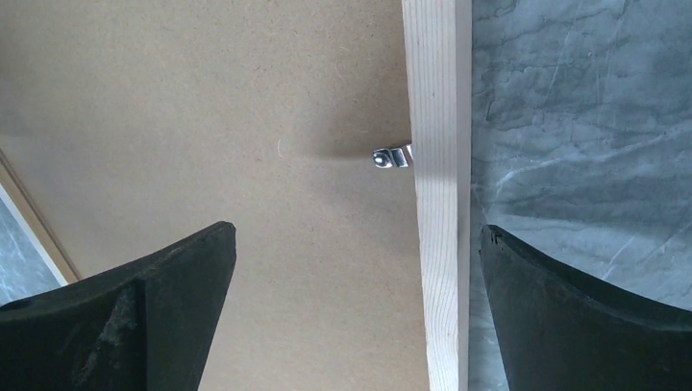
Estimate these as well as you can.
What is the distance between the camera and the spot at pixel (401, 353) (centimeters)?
22.3 cm
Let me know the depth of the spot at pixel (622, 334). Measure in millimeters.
62 mm
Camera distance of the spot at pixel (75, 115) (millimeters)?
243 mm
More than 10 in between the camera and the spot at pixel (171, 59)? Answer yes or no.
No
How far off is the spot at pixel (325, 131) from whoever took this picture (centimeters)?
16.9 cm
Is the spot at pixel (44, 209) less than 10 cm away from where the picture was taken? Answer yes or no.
No
